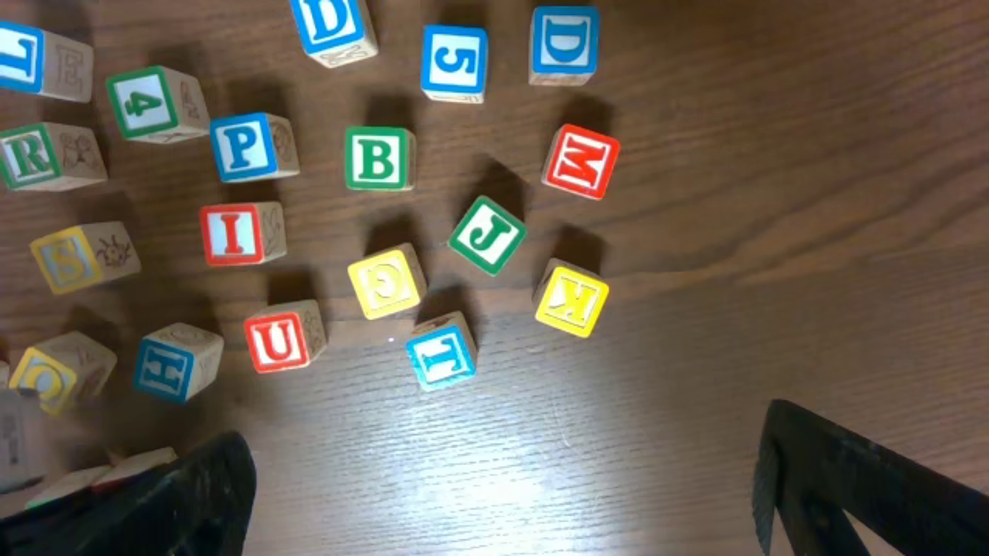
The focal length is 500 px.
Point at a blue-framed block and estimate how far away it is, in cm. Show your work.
Location: (435, 30)
Endpoints: (422, 57), (487, 62)
Span in pixels = √((487 − 422)² + (62 − 57)²) = 65 px
Physical span ≈ 3.1 cm
Distance from the camera = focal length × physical span / span in pixels = 500 × 3.1 / 65 = 23.8 cm
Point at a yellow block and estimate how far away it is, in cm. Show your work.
Location: (575, 292)
Endpoints: (543, 289), (600, 312)
Span in pixels = √((600 − 543)² + (312 − 289)²) = 61 px
Physical span ≈ 3.2 cm
Distance from the camera = focal length × physical span / span in pixels = 500 × 3.2 / 61 = 26.2 cm
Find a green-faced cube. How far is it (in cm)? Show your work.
Location: (489, 233)
Endpoints: (471, 260), (506, 211)
Span in pixels = √((506 − 471)² + (260 − 211)²) = 60 px
Physical span ≈ 3.0 cm
Distance from the camera = focal length × physical span / span in pixels = 500 × 3.0 / 60 = 25.0 cm
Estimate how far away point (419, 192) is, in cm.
27.9
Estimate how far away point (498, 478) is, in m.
0.309
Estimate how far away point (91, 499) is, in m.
0.223
